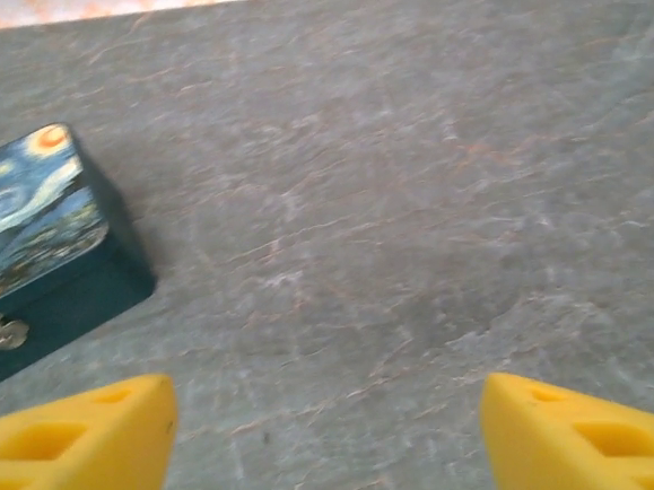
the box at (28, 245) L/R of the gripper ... Left
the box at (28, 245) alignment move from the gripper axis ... 18 centimeters left; 5 centimeters down
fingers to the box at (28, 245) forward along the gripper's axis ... 16 centimeters
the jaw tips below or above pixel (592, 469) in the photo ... Above
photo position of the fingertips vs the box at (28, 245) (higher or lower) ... Lower
